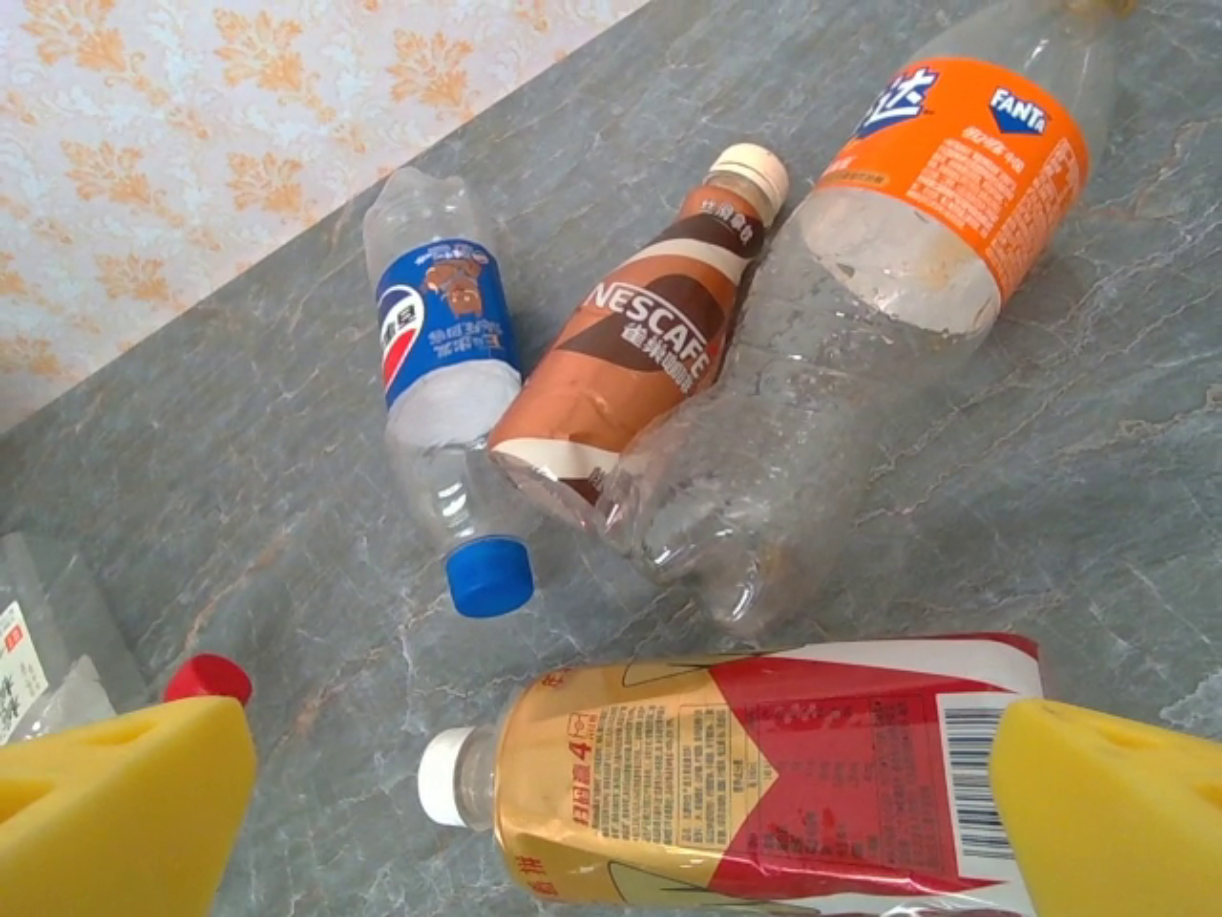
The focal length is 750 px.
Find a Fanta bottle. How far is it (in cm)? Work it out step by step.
Location: (892, 268)
Edges: (790, 220), (972, 346)
Span in the image = √((972 - 790)² + (346 - 220)²) = 221 px
Real span ≈ 6.5 cm
Distance from the camera = focal length × real span / span in the image = 750 × 6.5 / 221 = 22.1 cm
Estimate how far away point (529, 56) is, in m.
0.448
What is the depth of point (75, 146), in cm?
45.8
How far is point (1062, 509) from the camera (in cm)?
21.7
